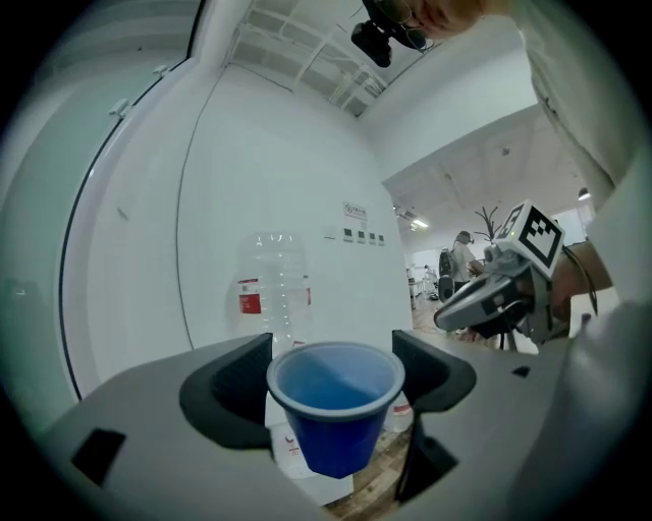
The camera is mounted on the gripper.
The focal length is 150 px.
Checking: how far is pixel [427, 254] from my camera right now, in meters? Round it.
The camera is 5.39 meters from pixel [427, 254].
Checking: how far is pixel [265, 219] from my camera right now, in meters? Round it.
The camera is 0.68 meters from pixel [265, 219].
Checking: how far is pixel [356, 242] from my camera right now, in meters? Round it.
The camera is 1.04 meters from pixel [356, 242].
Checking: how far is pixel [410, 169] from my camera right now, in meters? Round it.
The camera is 1.31 meters from pixel [410, 169].
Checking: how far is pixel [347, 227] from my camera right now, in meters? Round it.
The camera is 1.02 meters from pixel [347, 227].
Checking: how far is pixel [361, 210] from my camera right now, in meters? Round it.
The camera is 1.15 meters from pixel [361, 210].
